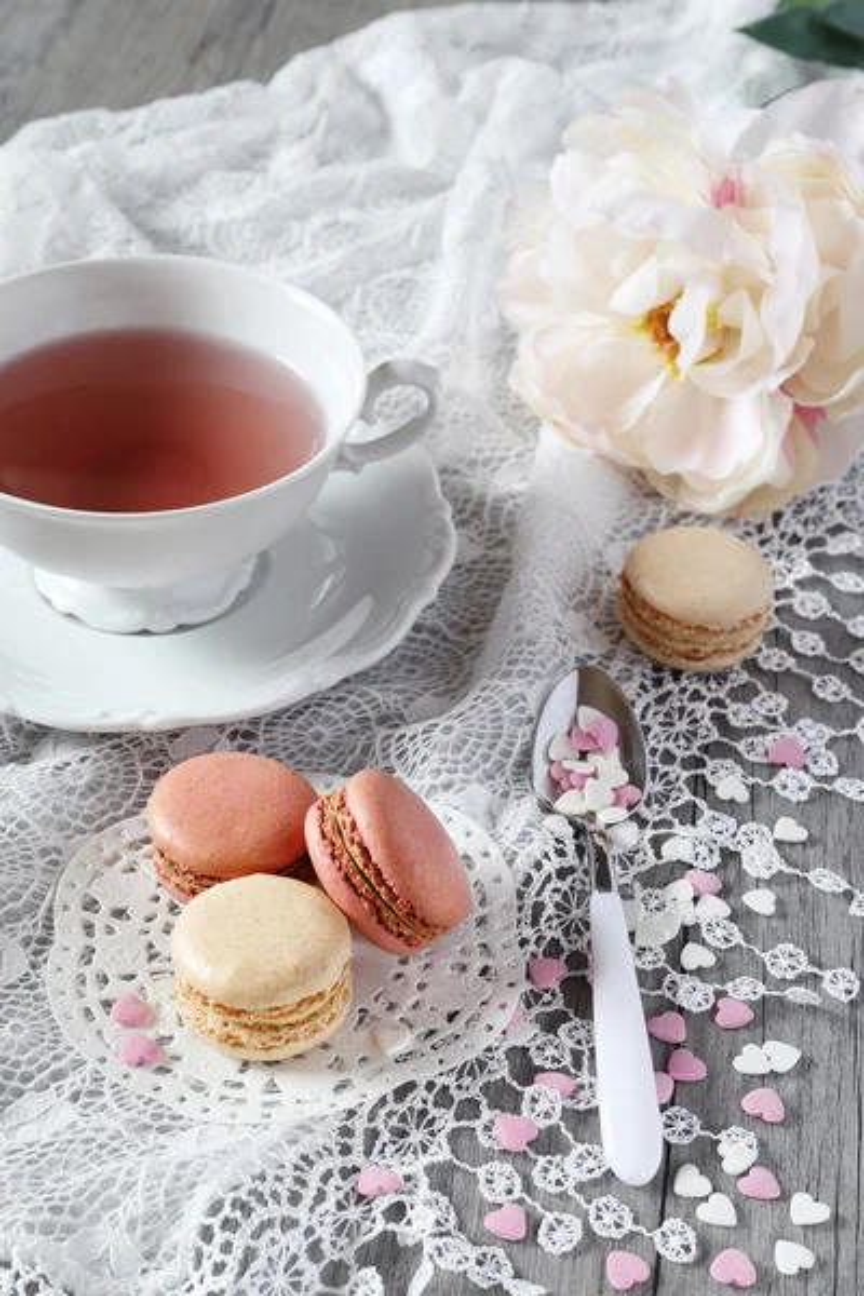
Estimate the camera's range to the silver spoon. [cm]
57.0

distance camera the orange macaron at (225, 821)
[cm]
57.3

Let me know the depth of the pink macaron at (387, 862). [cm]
55.5

